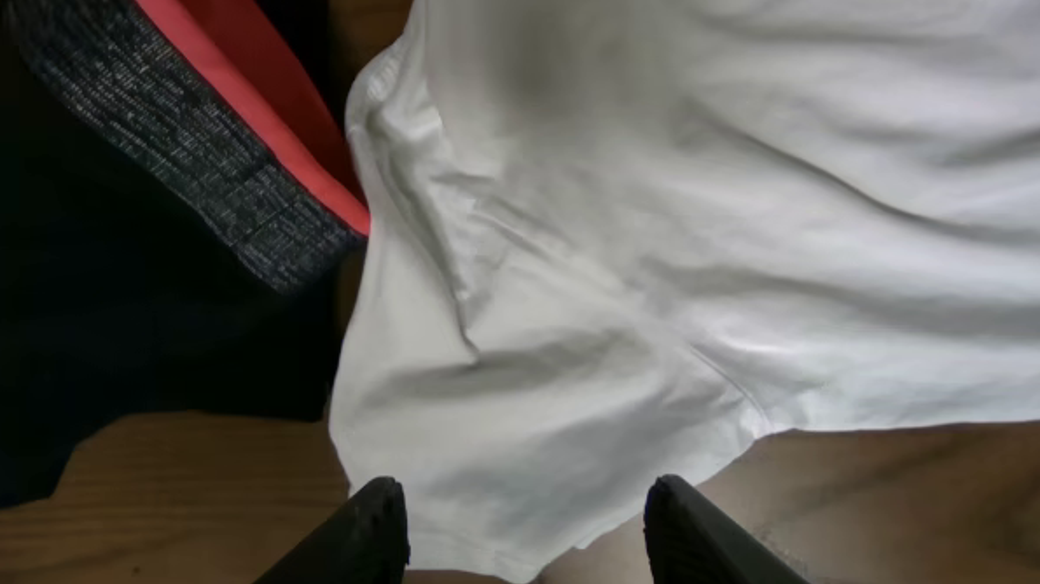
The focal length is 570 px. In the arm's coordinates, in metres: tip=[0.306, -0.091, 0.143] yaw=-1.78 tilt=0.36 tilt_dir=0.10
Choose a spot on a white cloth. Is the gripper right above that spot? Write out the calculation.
White cloth: at (726, 189)
Going straight down, the gripper lands at: (565, 347)
Gap right in the picture ≈ 0.063 m
Gap up in the picture ≈ 0.066 m
Picture right, in the arm's axes = (cos(yaw), sin(yaw)) = (cos(-1.78), sin(-1.78)) = (-0.208, -0.978)
Picture up, in the arm's axes = (-sin(yaw), cos(yaw)) = (0.978, -0.208)
Move = gap right · picture right + gap up · picture up = 0.063 · (-0.208, -0.978) + 0.066 · (0.978, -0.208) = (0.051, -0.075) m
New position = tip + move = (0.306, -0.091) + (0.051, -0.075) = (0.357, -0.166) m
Distance to move = √(0.051² + (-0.075)²) = 0.091 m
Lined up (within 0.02 m)? 0.091 ≥ 0.02, so no
